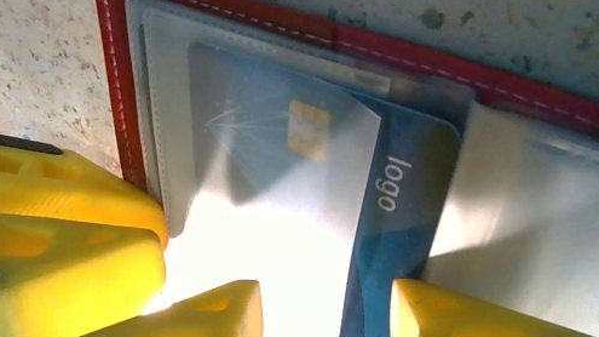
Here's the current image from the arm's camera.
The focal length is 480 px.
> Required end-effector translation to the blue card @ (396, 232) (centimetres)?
Right 1.3 centimetres, up 1.6 centimetres, forward 0.2 centimetres
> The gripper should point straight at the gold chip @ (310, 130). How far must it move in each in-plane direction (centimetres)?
Left 0.3 centimetres, up 3.2 centimetres
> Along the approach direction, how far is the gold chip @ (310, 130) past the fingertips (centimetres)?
1.1 centimetres
